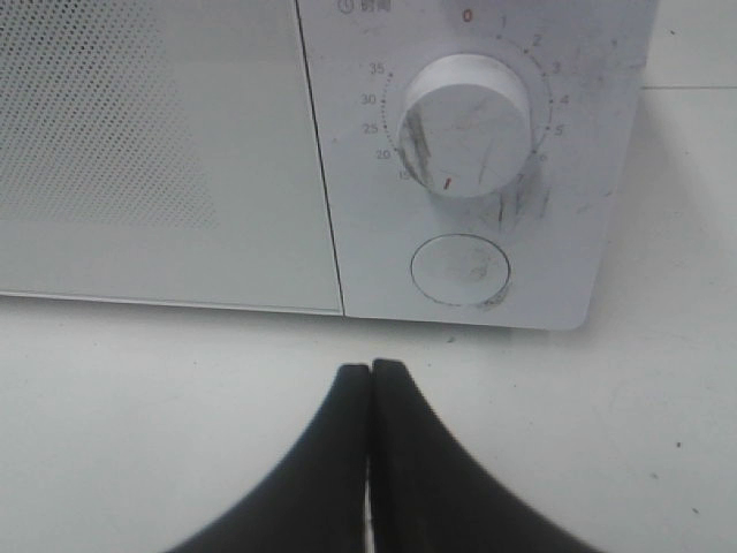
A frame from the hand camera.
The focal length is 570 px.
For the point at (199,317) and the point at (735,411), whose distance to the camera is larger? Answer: The point at (199,317).
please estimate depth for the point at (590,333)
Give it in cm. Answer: 24.7 cm.
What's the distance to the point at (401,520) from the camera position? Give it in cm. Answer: 7.2 cm.
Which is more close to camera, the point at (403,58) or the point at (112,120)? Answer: The point at (403,58).
